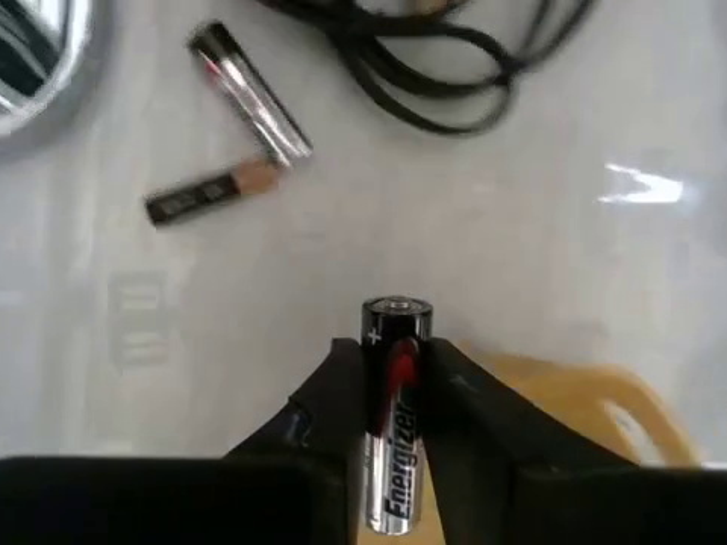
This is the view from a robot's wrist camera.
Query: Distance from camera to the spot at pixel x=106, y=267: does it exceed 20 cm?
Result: No.
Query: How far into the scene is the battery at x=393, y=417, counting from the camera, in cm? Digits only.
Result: 9.5
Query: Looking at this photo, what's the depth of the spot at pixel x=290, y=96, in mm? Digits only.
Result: 171
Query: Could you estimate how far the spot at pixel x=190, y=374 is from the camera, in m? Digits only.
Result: 0.169
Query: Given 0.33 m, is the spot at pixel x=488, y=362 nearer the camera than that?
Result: Yes.
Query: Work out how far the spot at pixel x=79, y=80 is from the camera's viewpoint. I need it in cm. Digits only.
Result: 14.6
